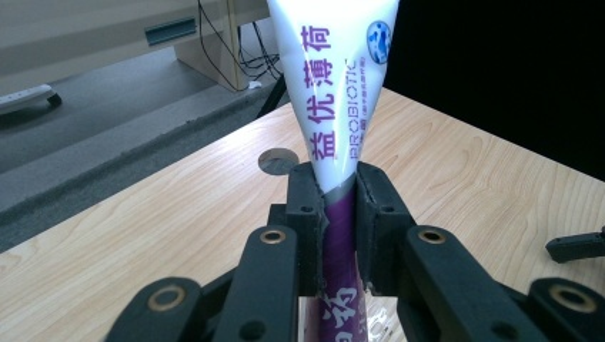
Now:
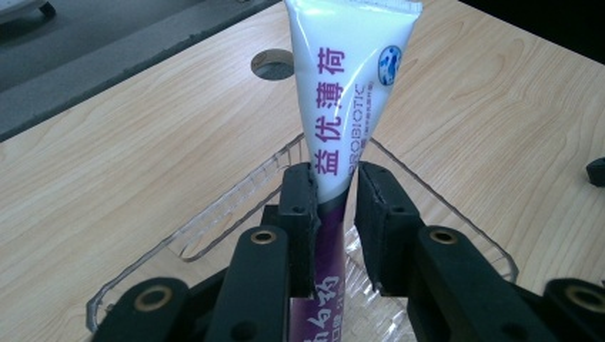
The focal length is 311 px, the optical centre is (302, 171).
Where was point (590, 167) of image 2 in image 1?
[548, 246]
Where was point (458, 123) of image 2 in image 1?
[437, 209]
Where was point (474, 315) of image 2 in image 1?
on the gripper
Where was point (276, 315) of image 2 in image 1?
on the gripper
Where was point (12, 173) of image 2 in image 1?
[43, 265]
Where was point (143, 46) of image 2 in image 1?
[141, 131]
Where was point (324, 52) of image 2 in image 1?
moved
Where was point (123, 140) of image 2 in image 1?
[147, 231]
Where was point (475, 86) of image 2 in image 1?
[448, 177]
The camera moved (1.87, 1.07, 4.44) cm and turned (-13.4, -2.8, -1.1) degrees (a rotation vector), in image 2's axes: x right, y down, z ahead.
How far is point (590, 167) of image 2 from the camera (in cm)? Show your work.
Same point in image 1: (548, 246)
Lens distortion: small
With the camera's turn undone = (548, 246) rotated by (13.4, 2.8, 1.1) degrees = (565, 178)
Parallax in x = 565 - 590 = -25 px
Pixels from centre = 565 - 302 = 263 px
Depth = (focal length * move right - pixels from centre * move ahead) / parallax = (311 * 1.87 - 263 * 4.44) / (-25) = (581.57 - 1167.72) / (-25) = -586.15 / (-25) = 23.4 cm
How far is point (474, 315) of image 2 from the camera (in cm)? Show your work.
Same point in image 1: it moves with the camera, so can't triangulate
Depth by eye: about 5.0 cm
